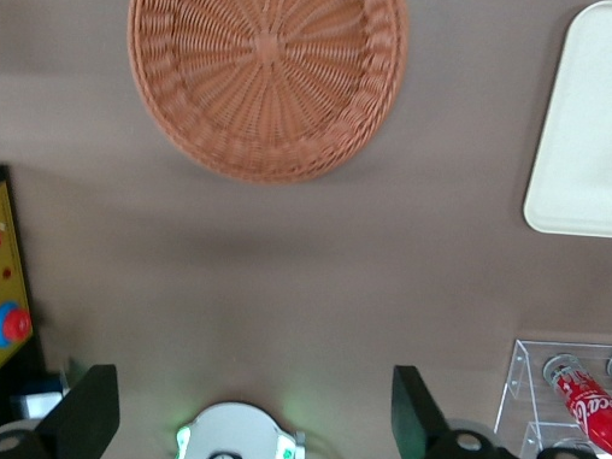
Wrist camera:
[request] I want the one farther from the camera, the spot at [515, 300] or the spot at [265, 181].
[reply] spot at [515, 300]
[request] From this vantage point, how far off is the spot at [309, 435]? (Unit: cm) Digits only.
[reply] 74.3
[request] Which one is closer to the lens, the spot at [436, 327] or the spot at [512, 36], in this image?
[reply] spot at [512, 36]
[request] How far into the scene is the spot at [576, 163], counting from the camera? (Unit: cm) Digits only.
[reply] 57.0
[request] What distance separates the spot at [78, 40] from the camera? (Unit: cm) Digits only.
[reply] 54.1
[request] How far is the spot at [265, 181] away from the spot at [515, 300]? (Unit: cm) Digits only.
[reply] 37.8
[request] Could you work out the distance between the spot at [78, 40] and the spot at [309, 435]? (Unit: cm) Digits only.
[reply] 64.8
